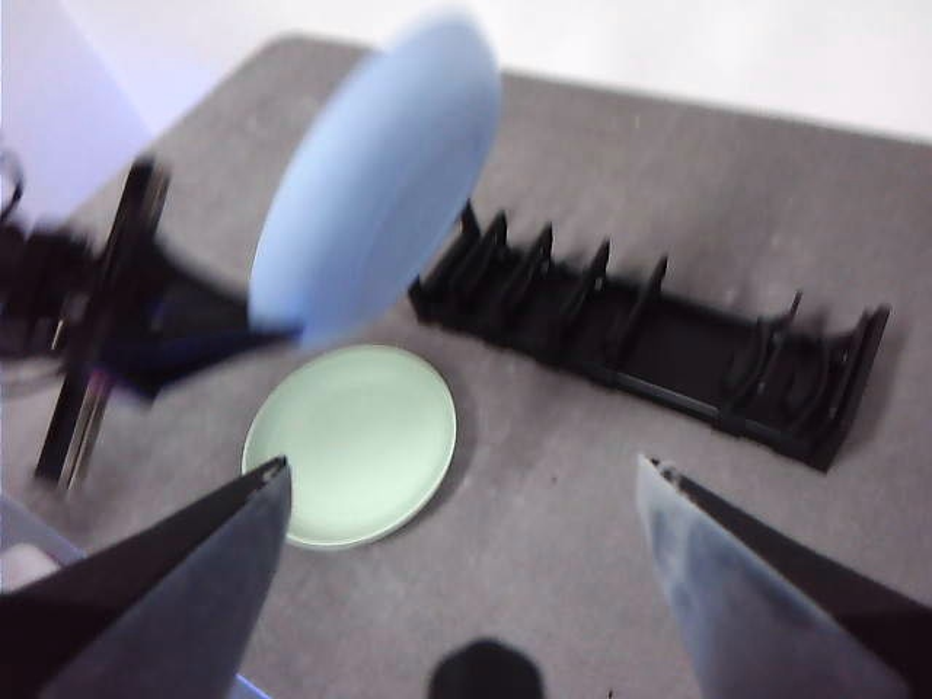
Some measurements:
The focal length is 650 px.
Input: In this camera frame, is the blue plate near (380, 175) above or below where the gripper is pointing, i.e. should it move up or down?
Output: up
Input: Does reaching the blue plate near (380, 175) mean moving the hand left or right?
Output: left
Input: After going 400 mm forward, am I still short of the blue plate near (380, 175)?
Output: no
